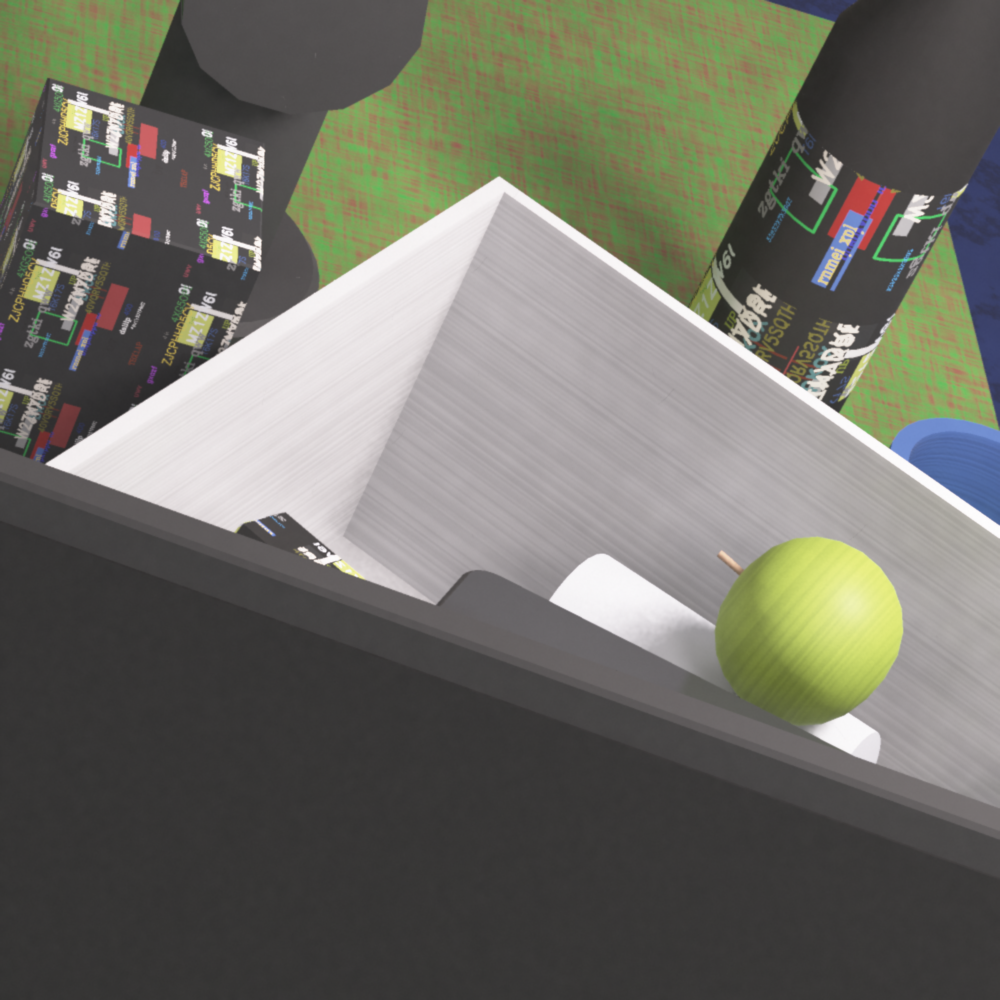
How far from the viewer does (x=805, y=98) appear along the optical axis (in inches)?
58.41

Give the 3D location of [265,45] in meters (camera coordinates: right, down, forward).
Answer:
(-0.085, -0.164, 1.367)

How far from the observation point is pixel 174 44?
1.409m

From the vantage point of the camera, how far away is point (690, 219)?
1.692m

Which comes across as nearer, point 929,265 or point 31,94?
point 31,94

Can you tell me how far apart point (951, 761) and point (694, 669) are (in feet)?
0.375

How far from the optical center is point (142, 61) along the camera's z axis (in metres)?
1.622

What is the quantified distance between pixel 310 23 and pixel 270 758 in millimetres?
737

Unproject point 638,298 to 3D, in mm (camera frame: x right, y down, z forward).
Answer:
(48, -70, 1315)

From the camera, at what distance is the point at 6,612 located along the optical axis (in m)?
0.644

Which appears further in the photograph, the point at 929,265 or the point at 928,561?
the point at 929,265

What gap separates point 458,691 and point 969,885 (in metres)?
0.097

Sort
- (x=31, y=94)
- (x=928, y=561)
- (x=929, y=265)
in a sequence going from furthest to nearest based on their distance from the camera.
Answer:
(x=929, y=265) → (x=31, y=94) → (x=928, y=561)

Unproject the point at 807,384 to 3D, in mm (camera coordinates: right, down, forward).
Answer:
(124, -47, 1531)

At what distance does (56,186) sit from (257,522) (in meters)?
0.122

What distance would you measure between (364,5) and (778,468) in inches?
8.87

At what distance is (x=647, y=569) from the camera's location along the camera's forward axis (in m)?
1.359

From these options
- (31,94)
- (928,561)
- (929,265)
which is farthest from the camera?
(929,265)

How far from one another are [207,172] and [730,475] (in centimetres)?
22.7

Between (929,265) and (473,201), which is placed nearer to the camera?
(473,201)

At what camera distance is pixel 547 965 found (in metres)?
0.682

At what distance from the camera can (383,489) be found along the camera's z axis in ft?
4.610

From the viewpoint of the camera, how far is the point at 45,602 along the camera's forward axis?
642 millimetres
